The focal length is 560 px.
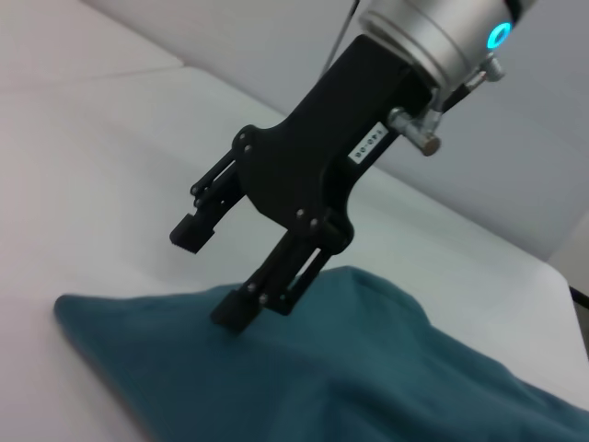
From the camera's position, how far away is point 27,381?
263mm

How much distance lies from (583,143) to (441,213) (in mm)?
177

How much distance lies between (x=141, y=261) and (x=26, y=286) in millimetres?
78

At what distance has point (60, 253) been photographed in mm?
346

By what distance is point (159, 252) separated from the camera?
388mm

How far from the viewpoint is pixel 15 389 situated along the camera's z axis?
0.256 metres

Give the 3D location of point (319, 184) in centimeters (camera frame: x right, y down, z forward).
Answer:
(1.4, -1.8, 24.9)

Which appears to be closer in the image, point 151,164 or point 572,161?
point 151,164

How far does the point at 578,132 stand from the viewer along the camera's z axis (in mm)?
654

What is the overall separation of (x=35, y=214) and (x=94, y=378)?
139mm

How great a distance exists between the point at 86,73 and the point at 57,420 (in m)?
0.448

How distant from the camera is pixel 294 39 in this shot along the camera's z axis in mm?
735

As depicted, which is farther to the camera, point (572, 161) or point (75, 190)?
point (572, 161)

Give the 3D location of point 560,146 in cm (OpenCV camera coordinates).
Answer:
(32.0, -9.1, 66.6)

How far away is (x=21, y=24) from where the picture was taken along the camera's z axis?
0.646 meters

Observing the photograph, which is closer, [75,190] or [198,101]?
[75,190]

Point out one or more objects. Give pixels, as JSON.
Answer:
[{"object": "blue shirt", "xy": [350, 369]}]

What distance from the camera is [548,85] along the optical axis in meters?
0.646
